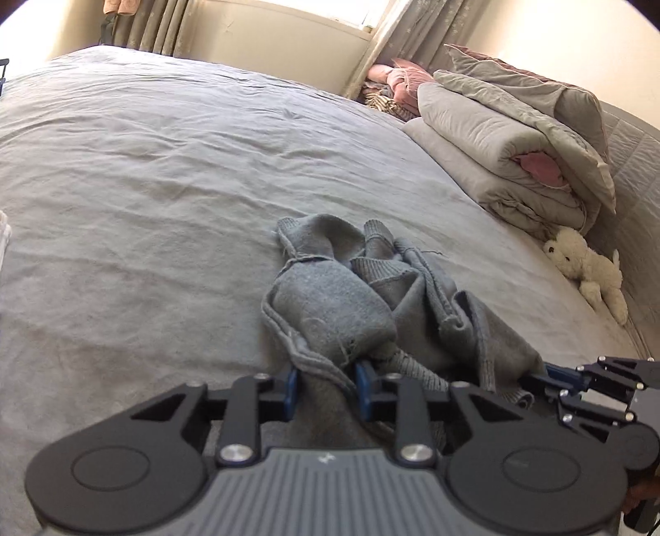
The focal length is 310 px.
In the actual world, the grey bed sheet at (164, 173) is how far from the spot at (309, 69) in inches?

About 84.8 inches.

What's the distance to the grey bed sheet at (164, 173) from the camera position in inches?

About 10.3 inches.

Tell me the distance between the camera and the white plush toy at (585, 264). I need it in inches.

About 20.7 inches.

What depth would a depth sensor at the camera report for the grey knit sweater at (342, 297) in inches?

About 6.4 inches.

Of the spot at (297, 88) and the spot at (309, 69), which one is farther from the camera?

The spot at (309, 69).

Estimate depth: the spot at (468, 432). I need it in inches.

About 2.6 inches.

Which lies at the greater depth: the spot at (552, 202) or the spot at (103, 441)?

The spot at (552, 202).

Measure how far the grey knit sweater at (342, 297) and the white plush toy at (585, 264) are from each other. I need it in inches.

About 27.4 inches.

